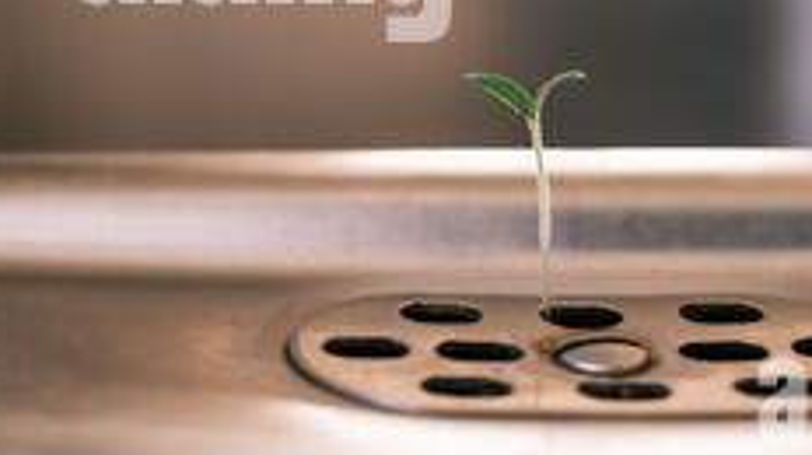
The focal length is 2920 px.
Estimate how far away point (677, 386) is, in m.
0.413
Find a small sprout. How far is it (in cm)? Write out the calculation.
Position in the image: (537, 131)
Edge pixels: (523, 85), (551, 302)
Apparent span = sqrt((551 - 523)**2 + (302 - 85)**2) = 219 px
Physical span ~ 3.4 cm
Distance = focal length * physical span / apparent span = 2920 * 3.4 / 219 = 45.3 cm
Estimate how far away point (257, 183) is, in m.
0.483
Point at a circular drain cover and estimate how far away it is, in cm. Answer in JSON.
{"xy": [607, 355], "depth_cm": 42.5}
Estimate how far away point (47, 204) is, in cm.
47.9
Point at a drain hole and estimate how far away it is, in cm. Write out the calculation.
Position in the image: (467, 386)
Edge pixels: (421, 386), (512, 390)
Apparent span = sqrt((512 - 421)**2 + (390 - 386)**2) = 91 px
Physical span ~ 1.3 cm
Distance = focal length * physical span / apparent span = 2920 * 1.3 / 91 = 41.7 cm
